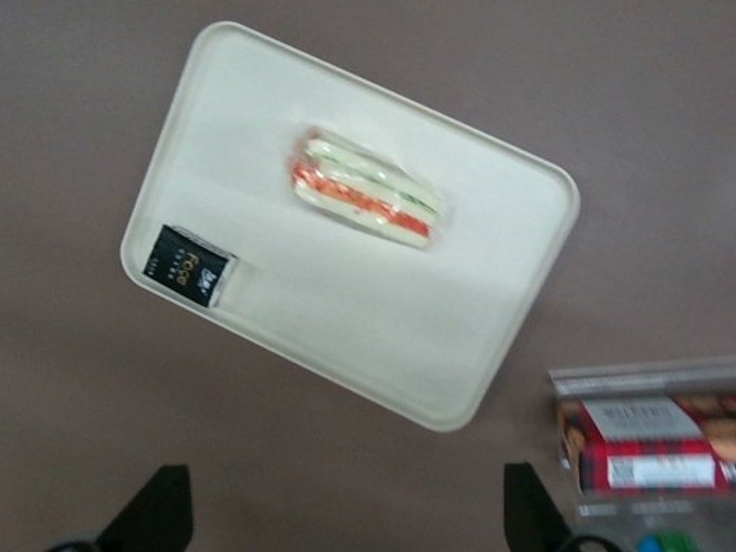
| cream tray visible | 1 |
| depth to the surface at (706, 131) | 44.8 cm |
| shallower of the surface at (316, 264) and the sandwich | the sandwich |
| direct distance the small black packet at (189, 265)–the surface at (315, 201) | 15.8 cm |
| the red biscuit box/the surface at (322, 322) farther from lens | the surface at (322, 322) |
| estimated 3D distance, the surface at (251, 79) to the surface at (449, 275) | 26.1 cm |
